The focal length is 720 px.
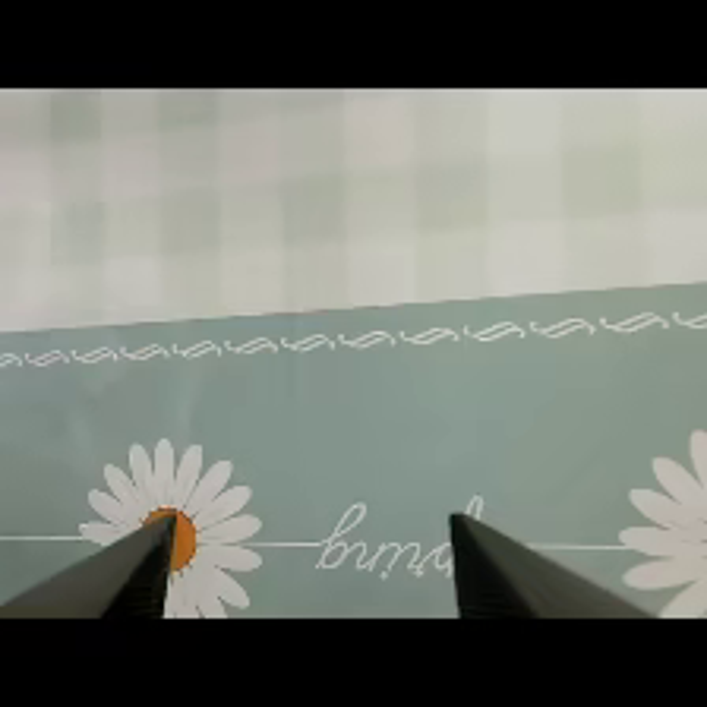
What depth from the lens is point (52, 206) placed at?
0.478 m

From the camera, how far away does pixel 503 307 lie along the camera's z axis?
398mm

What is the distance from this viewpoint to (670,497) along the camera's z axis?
37.1cm

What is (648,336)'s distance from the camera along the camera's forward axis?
0.377 m

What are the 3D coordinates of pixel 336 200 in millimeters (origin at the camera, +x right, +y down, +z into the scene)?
(17, -113, 424)

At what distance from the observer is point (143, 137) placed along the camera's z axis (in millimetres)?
460

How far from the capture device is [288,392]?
430 millimetres

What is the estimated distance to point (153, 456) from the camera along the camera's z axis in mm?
451

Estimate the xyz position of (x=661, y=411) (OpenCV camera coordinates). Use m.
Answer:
(0.183, 0.010, 0.374)

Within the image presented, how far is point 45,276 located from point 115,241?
5.5 cm

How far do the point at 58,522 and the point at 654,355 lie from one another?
36.7 centimetres

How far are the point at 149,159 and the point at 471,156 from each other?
0.200m

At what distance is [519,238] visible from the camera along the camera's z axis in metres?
0.396

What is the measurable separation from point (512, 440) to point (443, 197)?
141 millimetres

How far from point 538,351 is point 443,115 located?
14.4 centimetres

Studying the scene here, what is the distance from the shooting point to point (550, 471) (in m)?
0.388

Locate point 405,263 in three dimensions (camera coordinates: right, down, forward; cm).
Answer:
(5.6, -7.4, 41.3)

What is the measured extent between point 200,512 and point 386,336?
155 millimetres
